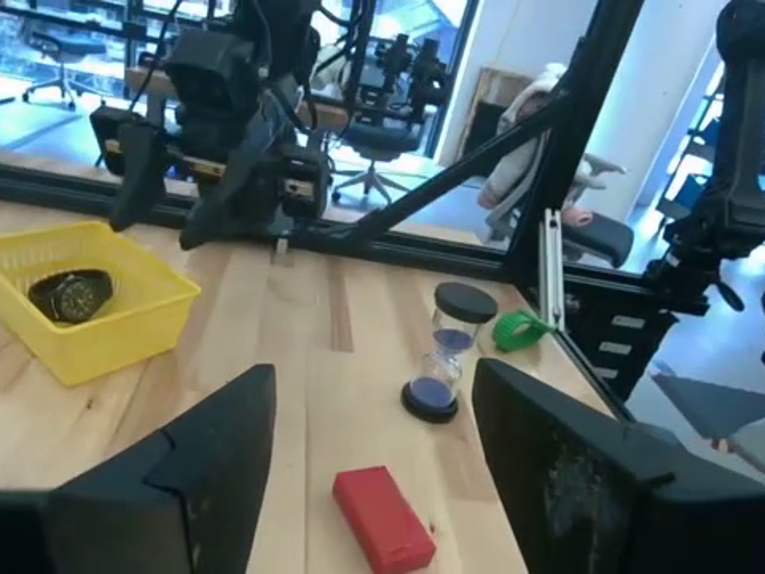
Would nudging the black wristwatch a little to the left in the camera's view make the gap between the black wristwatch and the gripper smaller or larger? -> Larger.
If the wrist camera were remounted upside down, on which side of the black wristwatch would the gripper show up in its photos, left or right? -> Left.
